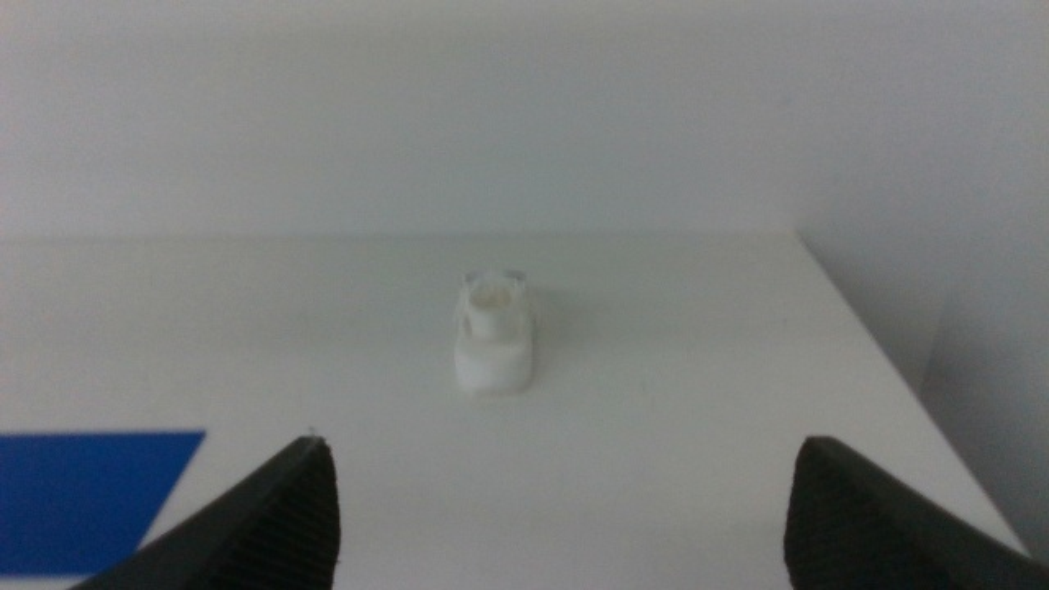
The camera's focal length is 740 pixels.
the shoe located at (494, 338) how wide
Answer:
Around 4.7 cm
Which sits in front relative to the camera, the shoe located at (494, 338) or the mat located at (82, 494)?
Answer:
The mat
